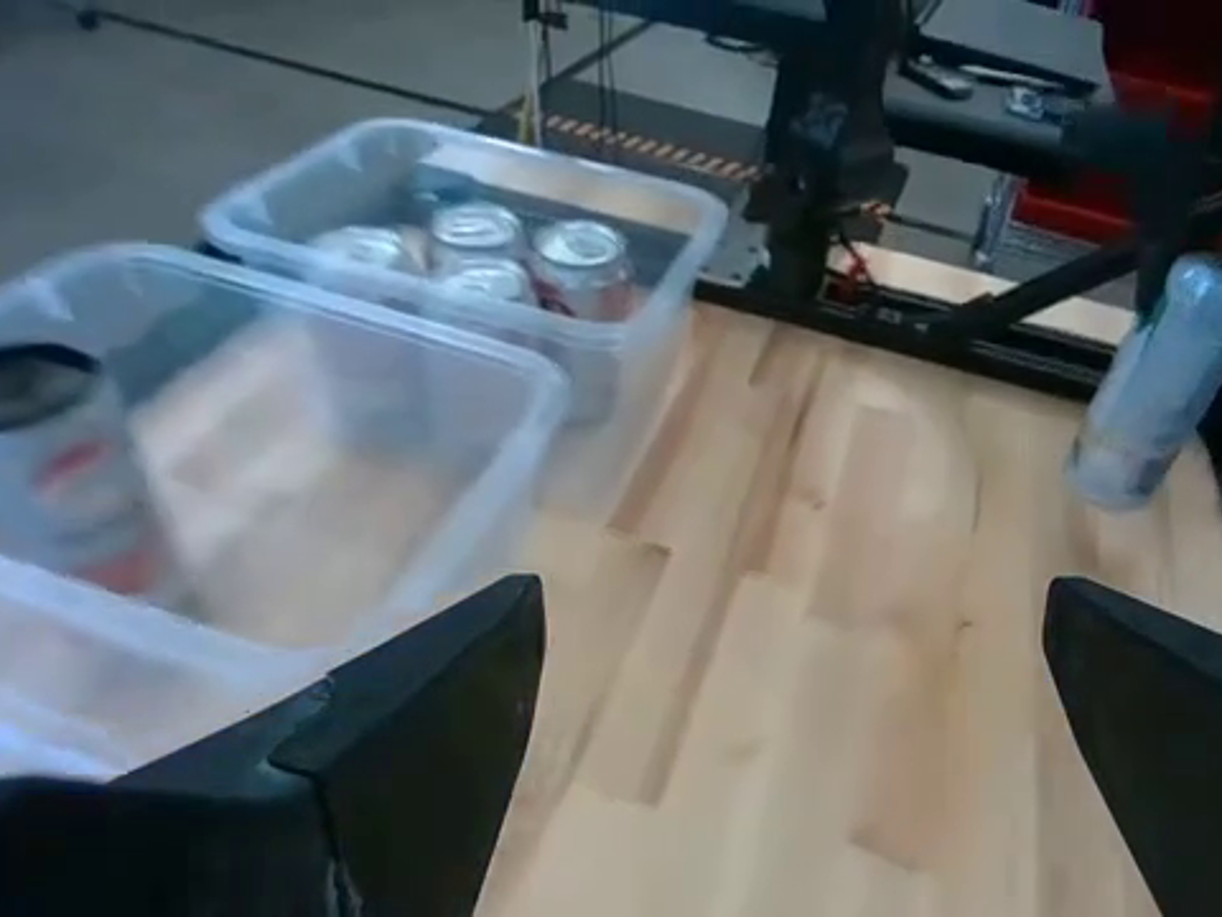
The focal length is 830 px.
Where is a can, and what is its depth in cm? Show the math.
Position in the image: (1157, 383)
Edge pixels: (1115, 354), (1207, 409)
Size in pixels = √((1207 - 1115)² + (409 - 354)²) = 107 px
Real size ≈ 6.9 cm
Distance = focal length × real size / size in pixels = 830 × 6.9 / 107 = 53.5 cm
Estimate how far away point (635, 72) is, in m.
3.583
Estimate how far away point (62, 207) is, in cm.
237.1
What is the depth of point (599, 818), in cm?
37.6
